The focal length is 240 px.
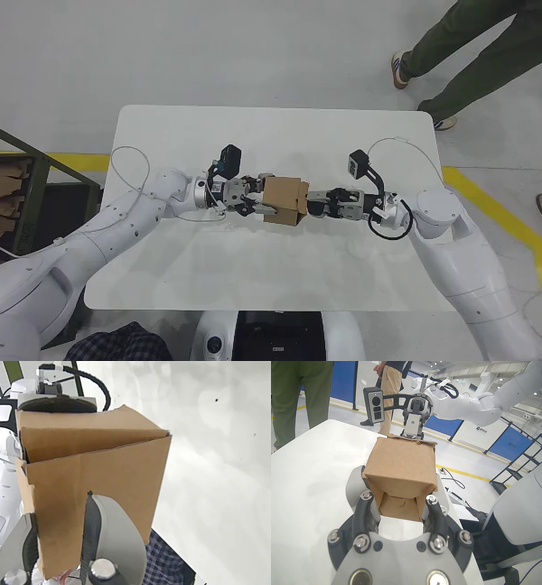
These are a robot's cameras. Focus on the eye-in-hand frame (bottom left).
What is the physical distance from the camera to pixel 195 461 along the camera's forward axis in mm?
311

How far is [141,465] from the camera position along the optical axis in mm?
165

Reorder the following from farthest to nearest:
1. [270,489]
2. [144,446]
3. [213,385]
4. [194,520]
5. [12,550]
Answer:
[194,520], [213,385], [270,489], [144,446], [12,550]

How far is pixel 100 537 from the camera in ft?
0.321

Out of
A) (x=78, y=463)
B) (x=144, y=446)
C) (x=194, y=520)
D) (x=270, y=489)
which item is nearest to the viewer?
(x=78, y=463)

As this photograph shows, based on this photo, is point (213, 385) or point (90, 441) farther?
point (213, 385)

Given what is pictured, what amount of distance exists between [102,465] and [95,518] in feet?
0.148

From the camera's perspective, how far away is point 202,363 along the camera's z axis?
0.255 meters

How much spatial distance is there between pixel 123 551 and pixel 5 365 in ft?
2.979

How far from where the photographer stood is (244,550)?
10.83 inches

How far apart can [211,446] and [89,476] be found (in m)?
0.175

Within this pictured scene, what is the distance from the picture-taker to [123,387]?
42.2 cm

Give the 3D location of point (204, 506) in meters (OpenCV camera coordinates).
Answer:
(0.084, 0.042, 0.322)

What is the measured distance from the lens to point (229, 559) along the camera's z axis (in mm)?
304

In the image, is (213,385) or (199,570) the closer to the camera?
(213,385)

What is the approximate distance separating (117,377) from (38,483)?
345 millimetres

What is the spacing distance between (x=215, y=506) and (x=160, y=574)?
0.502m

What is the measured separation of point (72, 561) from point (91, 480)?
57mm

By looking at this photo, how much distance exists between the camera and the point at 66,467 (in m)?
0.134

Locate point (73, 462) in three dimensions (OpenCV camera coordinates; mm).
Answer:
(-35, -7, 135)

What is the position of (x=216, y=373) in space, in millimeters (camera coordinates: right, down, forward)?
(69, -87, 244)

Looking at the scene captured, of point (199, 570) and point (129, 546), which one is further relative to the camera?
point (199, 570)

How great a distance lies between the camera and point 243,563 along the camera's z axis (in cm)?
28.2
